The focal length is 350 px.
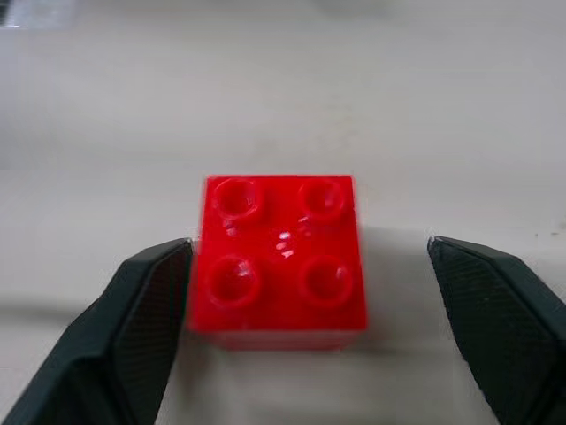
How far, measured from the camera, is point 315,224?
75 mm

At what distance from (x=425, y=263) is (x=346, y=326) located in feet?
0.136

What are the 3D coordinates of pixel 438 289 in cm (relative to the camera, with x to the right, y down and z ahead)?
(4.2, 2.1, 9.2)

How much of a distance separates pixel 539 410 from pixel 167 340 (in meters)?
0.072

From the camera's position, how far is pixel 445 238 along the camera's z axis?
9.4 centimetres

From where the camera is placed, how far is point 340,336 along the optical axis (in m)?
0.072

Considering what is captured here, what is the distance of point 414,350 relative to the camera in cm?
8.3

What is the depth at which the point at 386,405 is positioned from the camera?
0.077 meters

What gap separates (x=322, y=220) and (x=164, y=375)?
47 millimetres

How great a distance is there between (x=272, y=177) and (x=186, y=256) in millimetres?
31

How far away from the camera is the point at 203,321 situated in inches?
2.60

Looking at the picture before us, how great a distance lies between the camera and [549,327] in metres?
0.059

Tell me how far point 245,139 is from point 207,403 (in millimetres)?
79

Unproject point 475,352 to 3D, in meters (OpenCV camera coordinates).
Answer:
(0.043, 0.031, 0.075)

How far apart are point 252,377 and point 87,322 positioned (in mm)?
43

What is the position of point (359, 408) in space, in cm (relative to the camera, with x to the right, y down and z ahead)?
(1.8, 4.5, 7.9)

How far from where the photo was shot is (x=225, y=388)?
8.4 centimetres

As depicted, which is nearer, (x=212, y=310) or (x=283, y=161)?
(x=212, y=310)

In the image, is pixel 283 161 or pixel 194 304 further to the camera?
pixel 283 161

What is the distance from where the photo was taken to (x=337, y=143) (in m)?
0.119

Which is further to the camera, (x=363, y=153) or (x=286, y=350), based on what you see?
(x=363, y=153)
